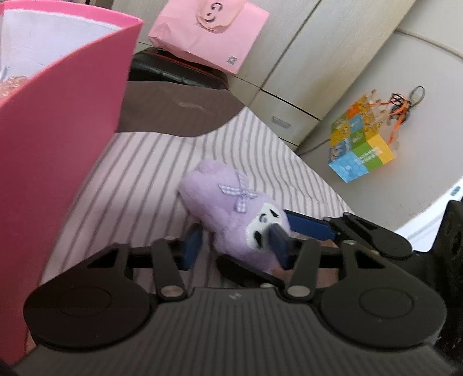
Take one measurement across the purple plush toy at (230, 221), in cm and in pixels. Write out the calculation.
Real span ≈ 4.9 cm
Endpoints: (214, 240), (256, 191)
Apparent span = √((256 - 214)² + (240 - 191)²) = 65 px
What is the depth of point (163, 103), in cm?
26.8
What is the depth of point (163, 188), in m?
0.176
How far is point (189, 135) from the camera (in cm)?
25.8
